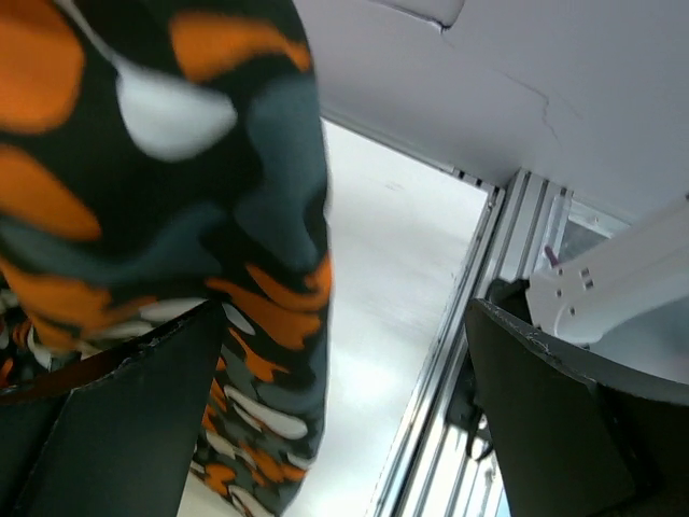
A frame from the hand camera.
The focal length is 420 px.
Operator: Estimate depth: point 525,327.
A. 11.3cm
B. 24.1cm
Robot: A. 11.3cm
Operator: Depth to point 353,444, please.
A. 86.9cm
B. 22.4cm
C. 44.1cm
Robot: C. 44.1cm
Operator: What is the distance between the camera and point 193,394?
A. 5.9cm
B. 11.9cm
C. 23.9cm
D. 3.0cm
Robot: B. 11.9cm
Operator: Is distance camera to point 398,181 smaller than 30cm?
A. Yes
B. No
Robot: B. No
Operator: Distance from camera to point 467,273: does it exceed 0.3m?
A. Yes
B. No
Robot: A. Yes
